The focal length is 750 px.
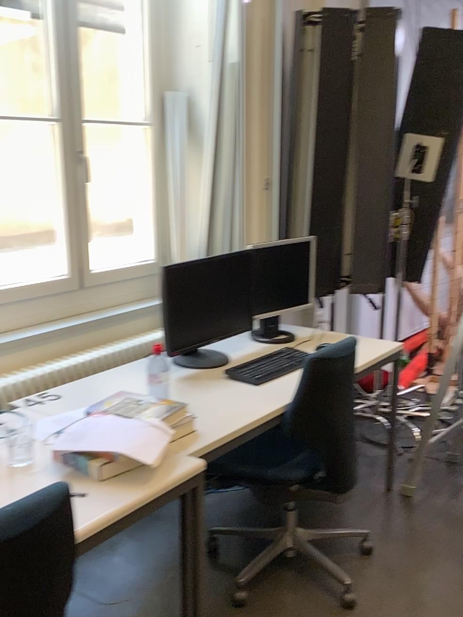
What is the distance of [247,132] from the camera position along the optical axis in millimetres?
3699

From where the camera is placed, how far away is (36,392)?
9.74 ft

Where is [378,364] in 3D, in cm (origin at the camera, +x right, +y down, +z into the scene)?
(71, 27, 360)

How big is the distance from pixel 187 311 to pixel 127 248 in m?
1.17

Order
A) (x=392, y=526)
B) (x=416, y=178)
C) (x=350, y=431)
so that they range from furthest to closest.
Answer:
1. (x=416, y=178)
2. (x=392, y=526)
3. (x=350, y=431)

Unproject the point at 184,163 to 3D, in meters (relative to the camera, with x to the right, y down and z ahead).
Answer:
(-0.25, -0.76, 3.95)

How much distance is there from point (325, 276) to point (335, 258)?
0.34 ft

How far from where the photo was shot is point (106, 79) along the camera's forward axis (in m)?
4.10

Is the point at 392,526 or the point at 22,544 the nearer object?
the point at 22,544

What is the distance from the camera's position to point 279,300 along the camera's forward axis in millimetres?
3499

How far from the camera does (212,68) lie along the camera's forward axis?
12.1 feet

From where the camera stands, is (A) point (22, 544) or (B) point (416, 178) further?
(B) point (416, 178)

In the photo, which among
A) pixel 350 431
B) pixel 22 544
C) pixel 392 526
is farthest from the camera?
pixel 392 526

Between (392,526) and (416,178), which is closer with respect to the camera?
(392,526)

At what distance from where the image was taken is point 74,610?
2.52m

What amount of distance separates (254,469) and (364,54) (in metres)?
2.05

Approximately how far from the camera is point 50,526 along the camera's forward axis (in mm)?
1476

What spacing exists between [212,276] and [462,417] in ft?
5.11

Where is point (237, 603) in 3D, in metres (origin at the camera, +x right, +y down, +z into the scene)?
(0.02, 1.05, 2.64)

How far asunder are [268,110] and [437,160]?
0.99 m

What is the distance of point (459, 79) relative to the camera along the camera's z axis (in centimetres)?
395

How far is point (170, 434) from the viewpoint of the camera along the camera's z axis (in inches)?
89.3

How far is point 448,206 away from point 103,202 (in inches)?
74.2
